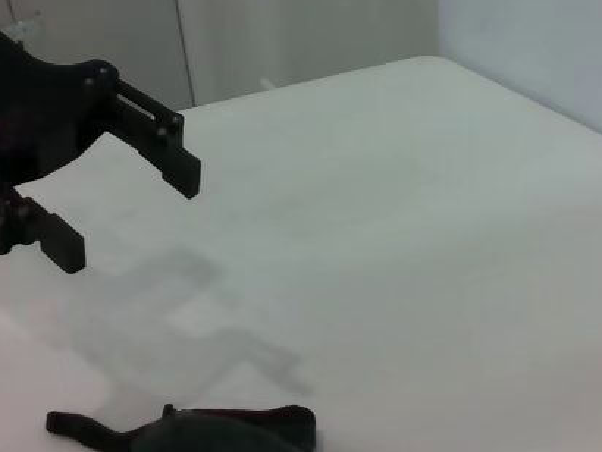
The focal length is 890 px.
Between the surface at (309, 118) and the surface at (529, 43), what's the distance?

19.9 centimetres.

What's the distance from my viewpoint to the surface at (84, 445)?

43.8 centimetres.

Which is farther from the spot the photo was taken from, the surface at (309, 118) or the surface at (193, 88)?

The surface at (193, 88).

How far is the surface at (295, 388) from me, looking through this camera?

46.2 centimetres.

